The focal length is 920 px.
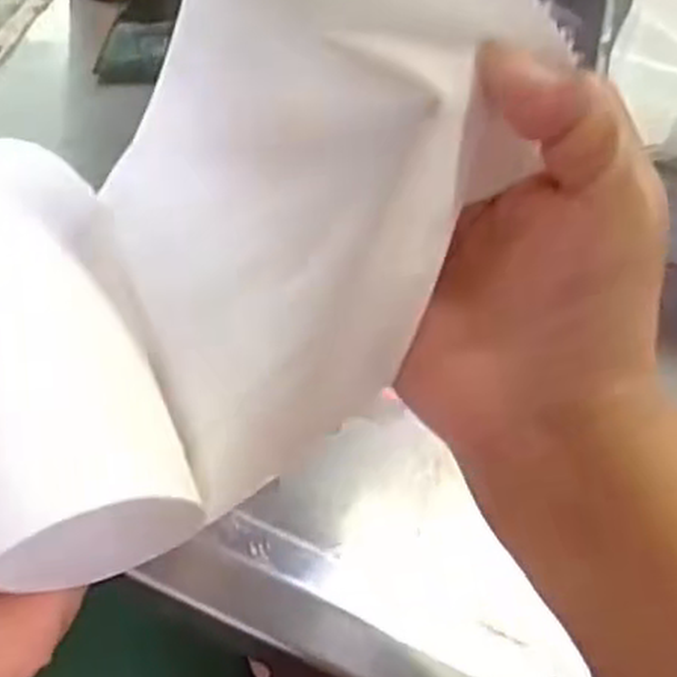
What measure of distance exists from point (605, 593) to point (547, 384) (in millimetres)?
58

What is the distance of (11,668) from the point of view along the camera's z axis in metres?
0.274

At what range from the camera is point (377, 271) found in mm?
254

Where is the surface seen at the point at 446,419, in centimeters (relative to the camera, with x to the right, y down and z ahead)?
(2.9, 2.3, 27.1)

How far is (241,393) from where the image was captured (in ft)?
0.913

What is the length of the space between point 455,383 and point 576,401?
32 millimetres

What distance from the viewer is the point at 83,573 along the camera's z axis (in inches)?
10.20

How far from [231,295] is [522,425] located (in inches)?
3.57

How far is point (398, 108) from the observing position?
0.237 meters

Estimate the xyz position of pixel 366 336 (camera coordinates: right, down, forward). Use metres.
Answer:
(0.007, -0.001, 0.260)

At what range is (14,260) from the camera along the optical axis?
261mm

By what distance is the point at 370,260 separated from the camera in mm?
253

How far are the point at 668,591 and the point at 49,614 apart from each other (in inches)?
6.94

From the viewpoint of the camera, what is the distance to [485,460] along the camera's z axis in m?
0.270

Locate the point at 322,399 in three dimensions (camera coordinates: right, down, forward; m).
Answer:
(-0.006, 0.017, 0.266)

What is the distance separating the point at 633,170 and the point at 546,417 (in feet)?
0.219

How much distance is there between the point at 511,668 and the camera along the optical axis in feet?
1.208
